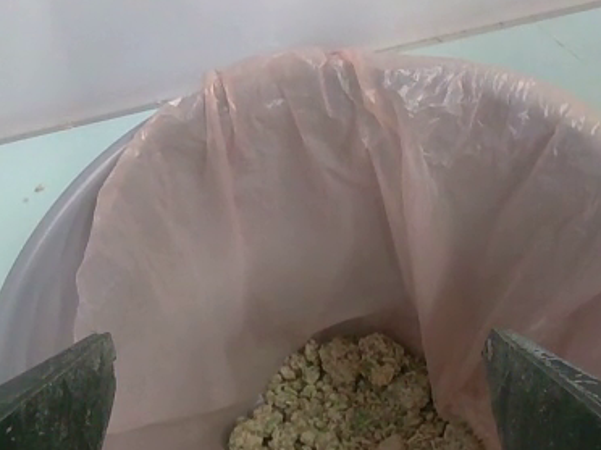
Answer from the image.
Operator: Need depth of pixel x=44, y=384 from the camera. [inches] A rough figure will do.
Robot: 4 in.
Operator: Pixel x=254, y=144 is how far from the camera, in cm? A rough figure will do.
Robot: 21 cm.
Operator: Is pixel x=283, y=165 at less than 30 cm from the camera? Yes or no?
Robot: Yes.
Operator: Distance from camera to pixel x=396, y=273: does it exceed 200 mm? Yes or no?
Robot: Yes.
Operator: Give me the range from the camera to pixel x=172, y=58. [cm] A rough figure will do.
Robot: 52 cm.
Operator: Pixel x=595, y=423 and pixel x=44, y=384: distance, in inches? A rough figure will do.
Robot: 4 in.
